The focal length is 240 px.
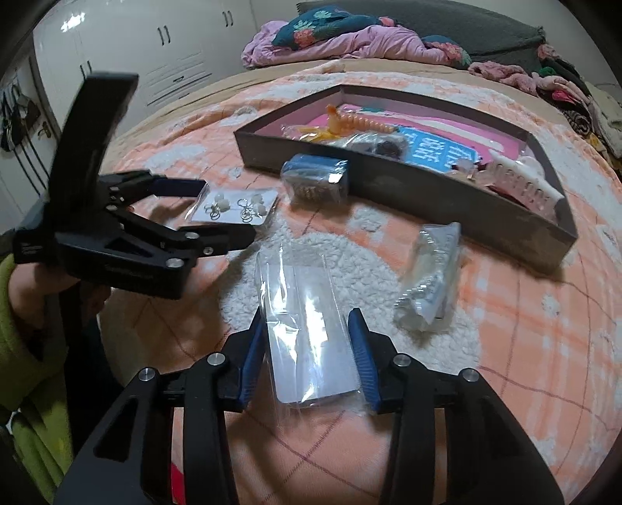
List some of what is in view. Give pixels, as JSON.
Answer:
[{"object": "clear plastic packet", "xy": [311, 330]}]

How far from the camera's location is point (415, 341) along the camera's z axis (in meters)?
0.11

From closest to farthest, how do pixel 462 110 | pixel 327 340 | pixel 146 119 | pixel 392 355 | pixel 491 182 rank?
pixel 392 355 < pixel 327 340 < pixel 491 182 < pixel 462 110 < pixel 146 119

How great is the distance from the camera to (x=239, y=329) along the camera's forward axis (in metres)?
0.13

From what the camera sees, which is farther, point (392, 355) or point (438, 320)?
point (438, 320)

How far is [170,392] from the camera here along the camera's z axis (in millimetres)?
60

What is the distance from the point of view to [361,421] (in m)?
0.09

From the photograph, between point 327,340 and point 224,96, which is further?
point 224,96

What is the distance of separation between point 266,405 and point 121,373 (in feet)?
0.39

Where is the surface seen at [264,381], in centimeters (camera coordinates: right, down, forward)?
(-2.2, 6.4, 10.7)

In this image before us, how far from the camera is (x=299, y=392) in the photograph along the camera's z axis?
89 millimetres

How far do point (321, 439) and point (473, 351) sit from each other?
0.09 meters

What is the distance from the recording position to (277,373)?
0.308 feet

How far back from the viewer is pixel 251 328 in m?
0.10

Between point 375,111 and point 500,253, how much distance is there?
0.28 meters

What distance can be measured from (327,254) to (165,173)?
0.26 m

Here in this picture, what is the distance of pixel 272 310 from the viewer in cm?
11.5

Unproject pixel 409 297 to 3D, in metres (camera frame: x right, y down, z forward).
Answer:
(0.049, 0.020, 0.107)
